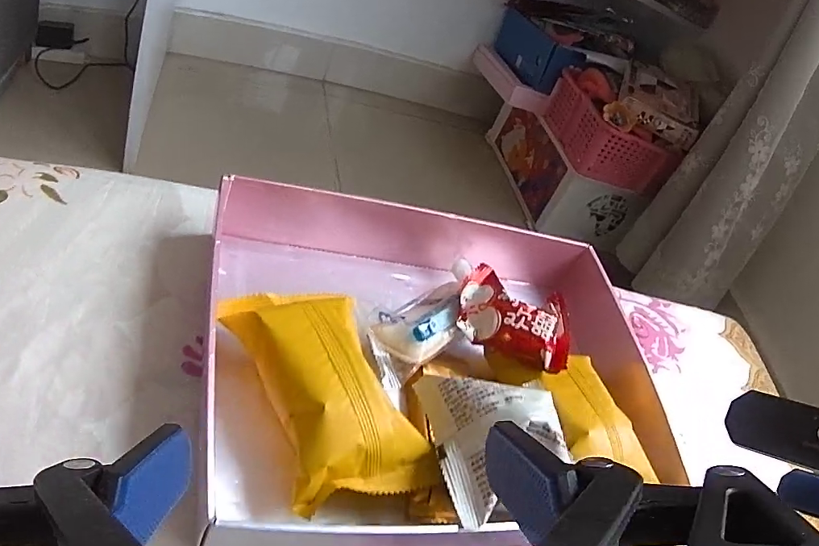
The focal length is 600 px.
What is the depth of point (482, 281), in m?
0.339
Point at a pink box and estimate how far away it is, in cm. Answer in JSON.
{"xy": [280, 237], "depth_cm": 36.0}
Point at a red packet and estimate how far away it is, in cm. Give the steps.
Location: (513, 328)
Opposite edges: (460, 295), (568, 340)
Apparent size = sqrt((568 - 460)**2 + (340 - 295)**2) = 117 px
Actual size ~ 6.6 cm
Distance from the camera = focal length * actual size / apparent size = 600 * 6.6 / 117 = 33.8 cm
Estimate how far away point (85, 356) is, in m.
0.274
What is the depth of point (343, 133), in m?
1.094
